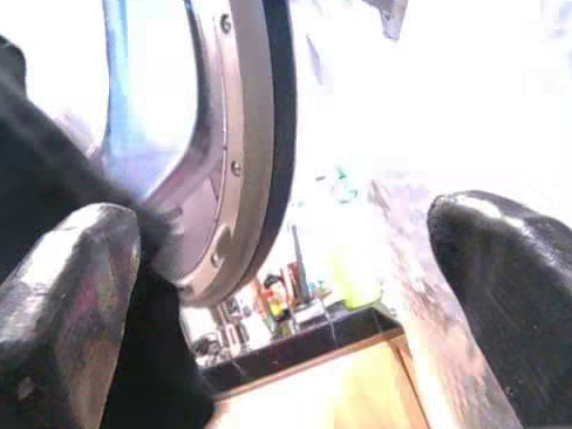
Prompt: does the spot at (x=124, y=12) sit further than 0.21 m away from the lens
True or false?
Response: True.

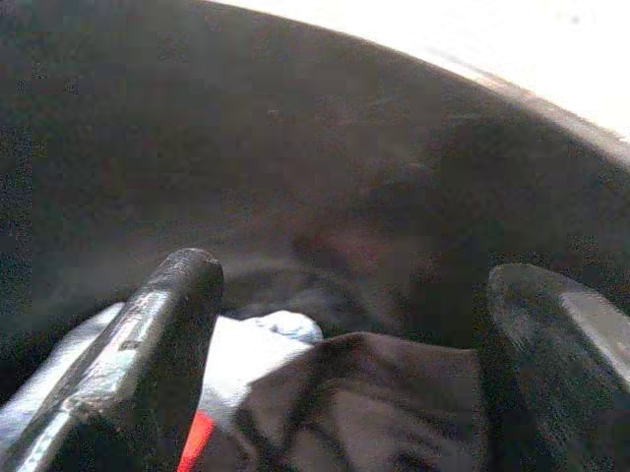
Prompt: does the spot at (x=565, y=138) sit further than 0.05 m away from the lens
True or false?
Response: True.

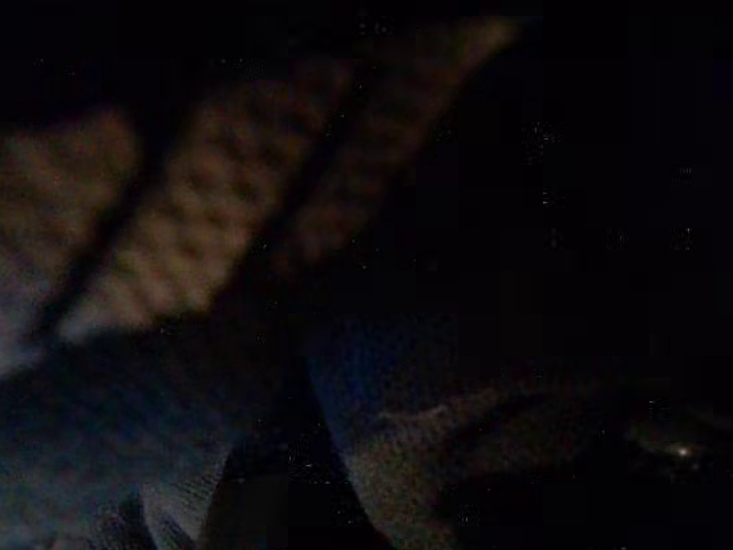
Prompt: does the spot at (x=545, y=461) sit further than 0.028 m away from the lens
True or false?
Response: True.

